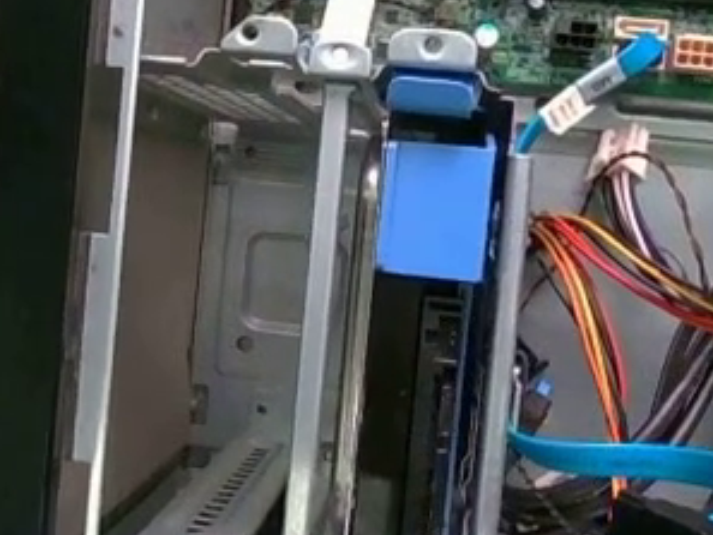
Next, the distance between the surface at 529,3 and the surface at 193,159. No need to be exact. 12 centimeters
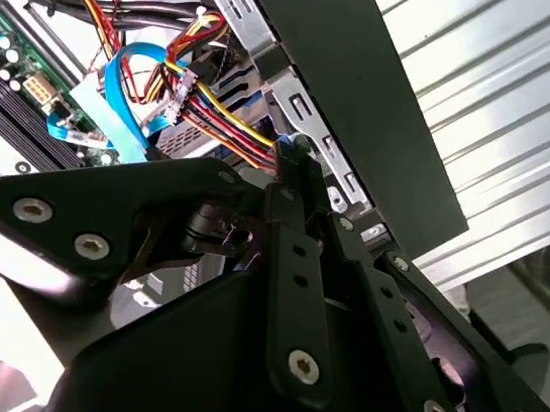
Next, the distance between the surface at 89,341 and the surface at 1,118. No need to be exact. 30 centimeters
